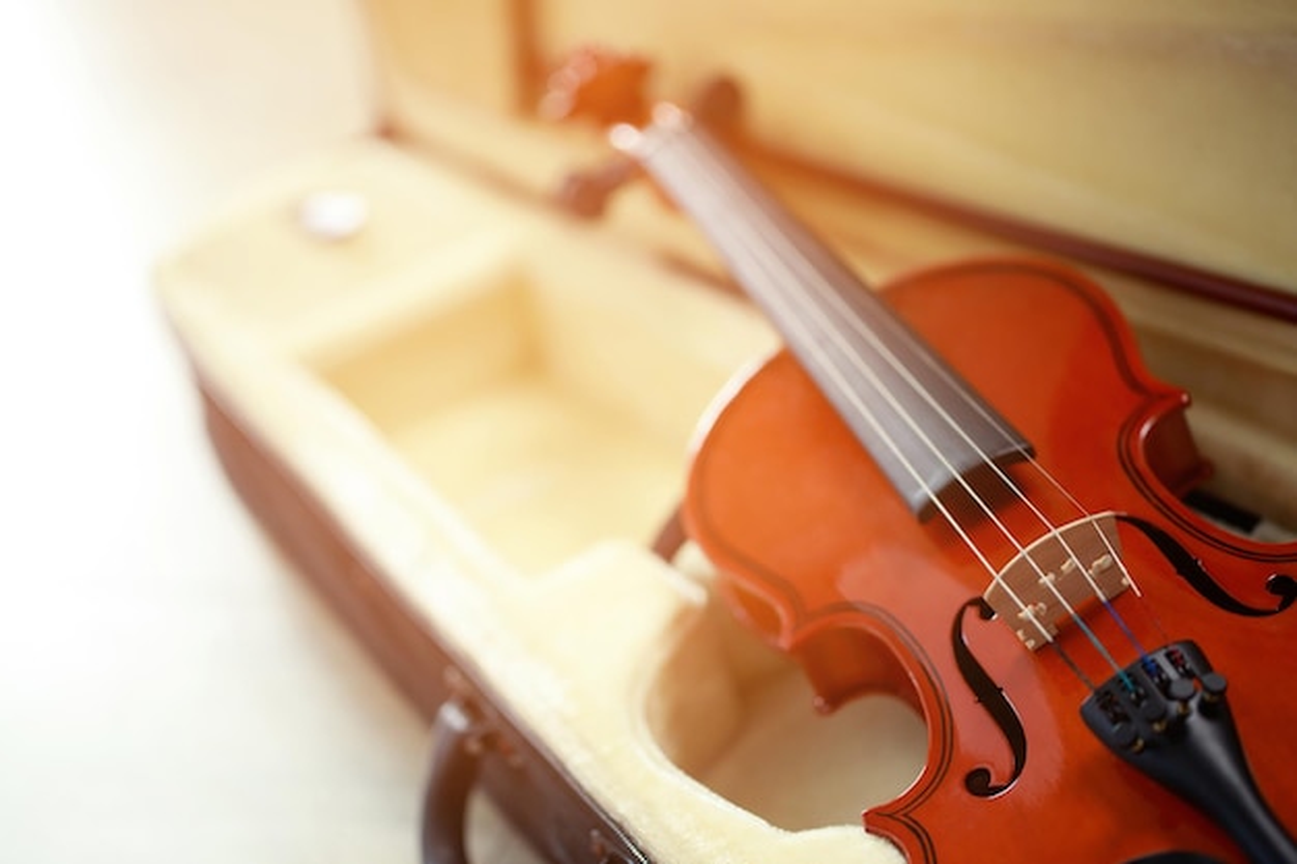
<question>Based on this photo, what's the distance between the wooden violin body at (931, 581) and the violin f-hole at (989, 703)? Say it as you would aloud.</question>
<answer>Forty-seven millimetres.</answer>
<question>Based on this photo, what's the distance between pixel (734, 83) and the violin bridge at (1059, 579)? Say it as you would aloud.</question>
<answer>Three hundred thirty-five millimetres.</answer>
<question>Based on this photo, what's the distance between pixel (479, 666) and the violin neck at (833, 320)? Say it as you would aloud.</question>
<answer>One hundred seventy-one millimetres.</answer>
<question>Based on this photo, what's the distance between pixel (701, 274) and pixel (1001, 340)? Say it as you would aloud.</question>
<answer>One hundred ninety-two millimetres.</answer>
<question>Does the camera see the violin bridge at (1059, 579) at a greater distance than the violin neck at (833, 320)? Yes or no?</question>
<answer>No.</answer>
